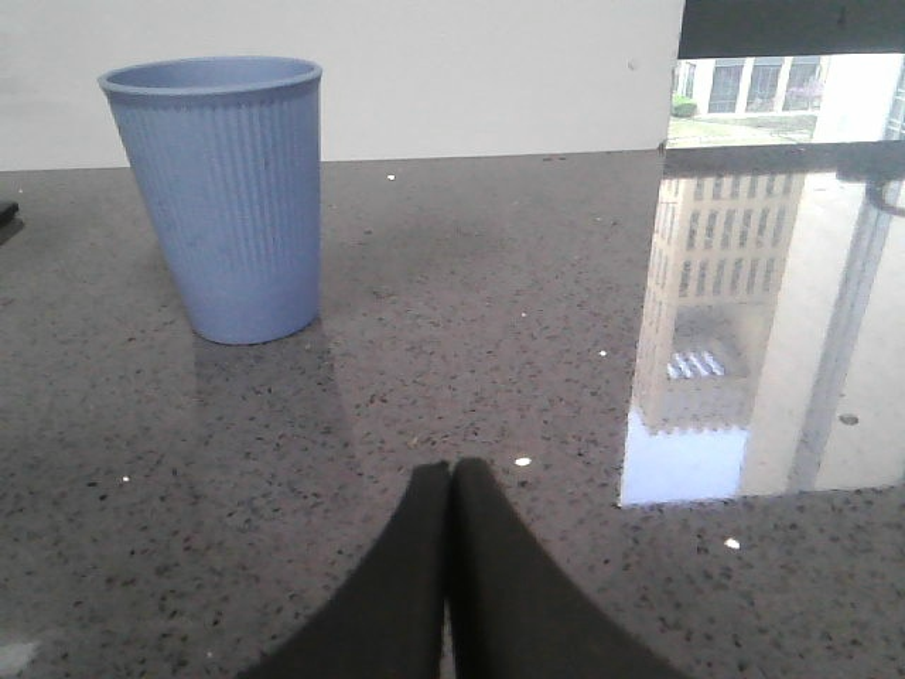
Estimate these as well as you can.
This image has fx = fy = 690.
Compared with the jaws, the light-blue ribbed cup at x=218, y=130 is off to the left.
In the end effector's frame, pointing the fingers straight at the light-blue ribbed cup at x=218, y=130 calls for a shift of 3.2 in left and 1.9 in up.
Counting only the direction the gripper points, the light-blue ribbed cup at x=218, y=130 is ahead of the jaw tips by 6.1 in.
